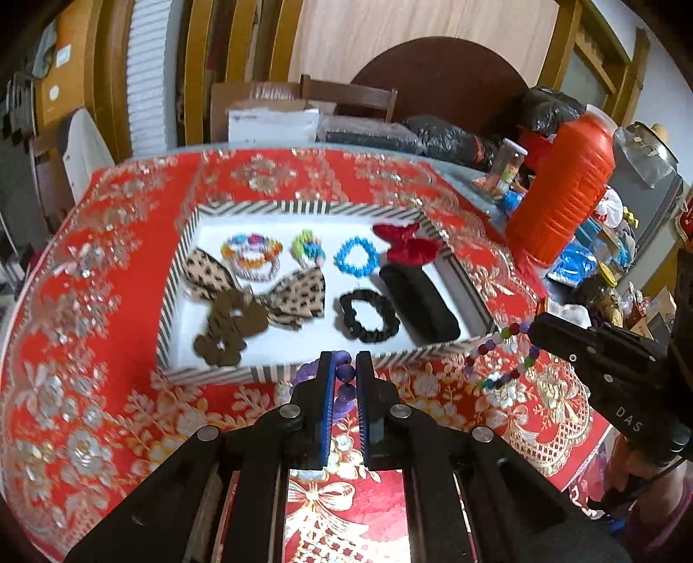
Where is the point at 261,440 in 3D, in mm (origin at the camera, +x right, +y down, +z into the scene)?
(-25, 43, 66)

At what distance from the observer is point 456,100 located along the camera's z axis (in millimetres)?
993

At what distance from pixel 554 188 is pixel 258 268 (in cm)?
46.9

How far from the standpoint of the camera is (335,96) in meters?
0.809

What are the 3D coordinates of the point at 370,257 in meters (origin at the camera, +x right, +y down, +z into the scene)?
(0.031, -0.043, 0.339)

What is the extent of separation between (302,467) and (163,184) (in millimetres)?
524

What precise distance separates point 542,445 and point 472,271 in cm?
27.1

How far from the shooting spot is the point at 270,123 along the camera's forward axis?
1.972 ft

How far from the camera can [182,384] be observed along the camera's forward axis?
0.624 feet

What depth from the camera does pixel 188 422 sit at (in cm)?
17.1

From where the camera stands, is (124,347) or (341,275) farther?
(341,275)

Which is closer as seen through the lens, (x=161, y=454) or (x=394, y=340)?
(x=161, y=454)

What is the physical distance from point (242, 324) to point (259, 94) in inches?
38.65

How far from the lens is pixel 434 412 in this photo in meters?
0.222

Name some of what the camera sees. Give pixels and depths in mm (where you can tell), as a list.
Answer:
- brown scrunchie (229, 325): 202 mm
- leopard bow (299, 294): 245 mm
- black band (420, 303)
- tall orange bottle (563, 186): 301 mm
- multicoloured bracelet (498, 359)
- red bow (407, 244): 346 mm

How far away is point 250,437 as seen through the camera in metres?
0.069

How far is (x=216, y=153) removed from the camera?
474 millimetres

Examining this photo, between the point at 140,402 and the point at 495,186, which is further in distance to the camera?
the point at 495,186
